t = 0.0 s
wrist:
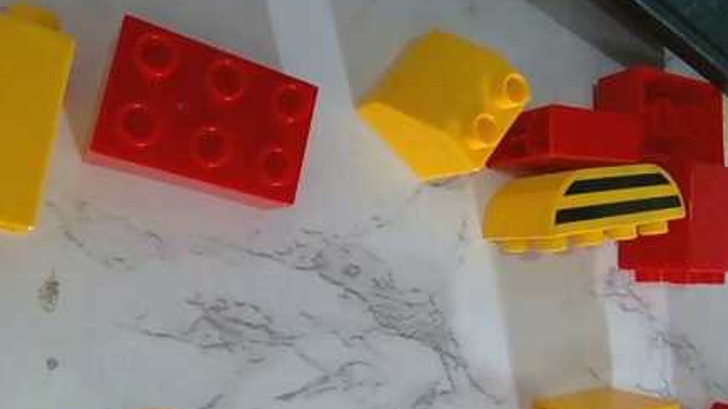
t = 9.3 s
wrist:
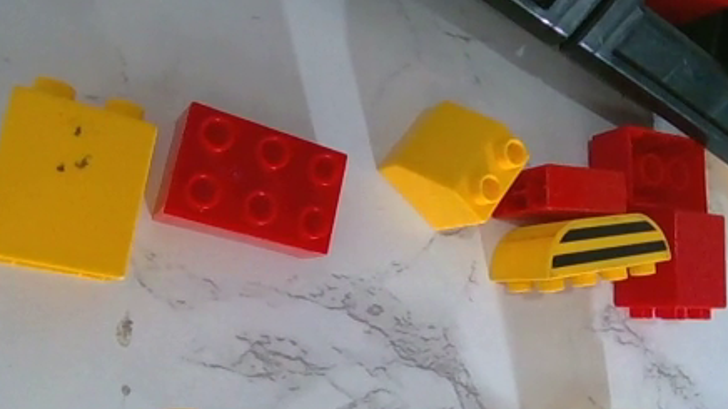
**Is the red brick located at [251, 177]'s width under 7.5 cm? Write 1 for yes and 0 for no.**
1

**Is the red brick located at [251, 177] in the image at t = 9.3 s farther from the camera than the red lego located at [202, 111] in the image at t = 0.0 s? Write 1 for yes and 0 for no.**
1

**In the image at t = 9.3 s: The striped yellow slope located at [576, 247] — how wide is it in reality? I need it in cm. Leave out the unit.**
2

